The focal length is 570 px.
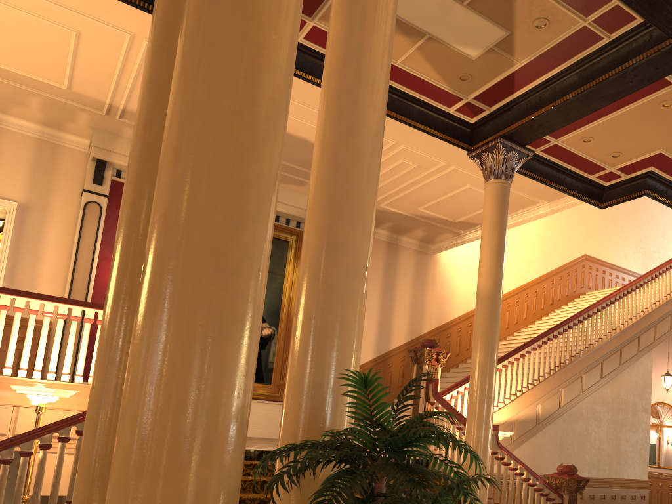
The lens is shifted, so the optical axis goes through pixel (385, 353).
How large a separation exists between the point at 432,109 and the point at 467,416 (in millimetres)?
4109

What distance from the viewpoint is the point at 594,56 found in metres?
6.30

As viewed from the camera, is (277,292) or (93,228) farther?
(277,292)

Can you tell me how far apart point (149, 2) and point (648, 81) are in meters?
5.33

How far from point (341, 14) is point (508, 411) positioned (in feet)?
24.4

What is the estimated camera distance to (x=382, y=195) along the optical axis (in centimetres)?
1094

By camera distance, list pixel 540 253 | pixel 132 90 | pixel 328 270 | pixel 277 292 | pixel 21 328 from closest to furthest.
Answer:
1. pixel 328 270
2. pixel 132 90
3. pixel 21 328
4. pixel 277 292
5. pixel 540 253

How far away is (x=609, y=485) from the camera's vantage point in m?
10.8

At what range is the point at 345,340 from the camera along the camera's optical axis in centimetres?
268

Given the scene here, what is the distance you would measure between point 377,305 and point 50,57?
289 inches

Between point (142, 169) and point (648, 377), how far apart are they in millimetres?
11508

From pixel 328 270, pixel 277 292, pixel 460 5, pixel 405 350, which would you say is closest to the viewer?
pixel 328 270

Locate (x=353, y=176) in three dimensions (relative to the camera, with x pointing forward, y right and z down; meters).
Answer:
(2.76, -0.15, -0.85)

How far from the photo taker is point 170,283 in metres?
1.51

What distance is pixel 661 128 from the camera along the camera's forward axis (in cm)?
767

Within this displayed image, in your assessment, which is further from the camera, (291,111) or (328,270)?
(291,111)

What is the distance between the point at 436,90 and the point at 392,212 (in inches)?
180

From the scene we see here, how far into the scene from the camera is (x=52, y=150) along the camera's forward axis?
31.0 ft

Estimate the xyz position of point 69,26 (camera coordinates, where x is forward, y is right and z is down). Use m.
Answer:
(6.81, -3.78, -3.90)

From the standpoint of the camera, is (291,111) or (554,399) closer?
(291,111)

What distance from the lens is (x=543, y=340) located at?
10.0m

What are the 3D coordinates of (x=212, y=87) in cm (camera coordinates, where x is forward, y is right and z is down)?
(158, -48, -74)

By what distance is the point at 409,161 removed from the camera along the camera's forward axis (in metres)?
9.46
